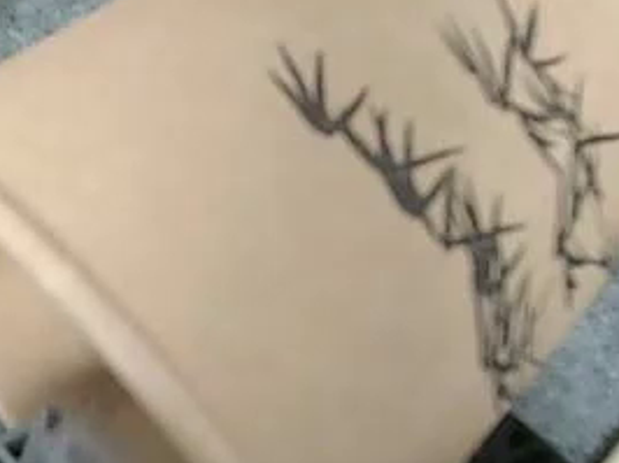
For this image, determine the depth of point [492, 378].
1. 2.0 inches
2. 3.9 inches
2. 3.9 inches
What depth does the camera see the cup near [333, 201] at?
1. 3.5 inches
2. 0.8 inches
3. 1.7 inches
1. 3.5 inches
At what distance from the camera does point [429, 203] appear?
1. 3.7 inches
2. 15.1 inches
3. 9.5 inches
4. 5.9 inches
1. 3.7 inches
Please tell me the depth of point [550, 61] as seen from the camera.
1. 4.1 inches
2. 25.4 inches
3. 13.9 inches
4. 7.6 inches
1. 4.1 inches
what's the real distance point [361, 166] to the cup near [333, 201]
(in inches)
0.2 inches
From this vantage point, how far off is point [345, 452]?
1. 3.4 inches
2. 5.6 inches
1. 3.4 inches
